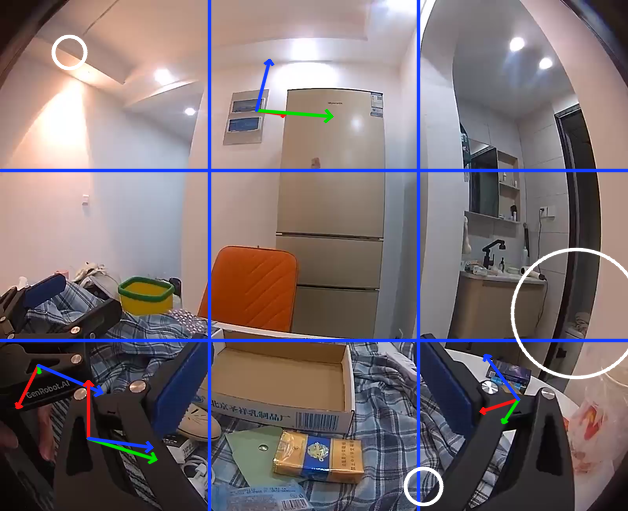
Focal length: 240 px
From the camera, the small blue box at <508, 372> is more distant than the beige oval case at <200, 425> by 12.2 cm.
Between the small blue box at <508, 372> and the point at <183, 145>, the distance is 400.3 cm.
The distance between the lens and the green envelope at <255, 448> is 20.0 cm.
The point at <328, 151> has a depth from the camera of 109.8 cm.
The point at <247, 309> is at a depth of 75.9 cm.
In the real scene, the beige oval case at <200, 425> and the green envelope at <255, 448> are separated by 6.4 cm, point to point.
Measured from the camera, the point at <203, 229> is 172.7 cm away.
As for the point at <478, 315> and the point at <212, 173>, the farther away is the point at <212, 173>.
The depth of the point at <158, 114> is 208.1 cm.
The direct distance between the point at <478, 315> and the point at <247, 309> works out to 128.4 cm.
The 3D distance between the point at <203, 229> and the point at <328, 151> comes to 116.1 cm.
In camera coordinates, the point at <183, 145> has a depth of 289.7 cm.
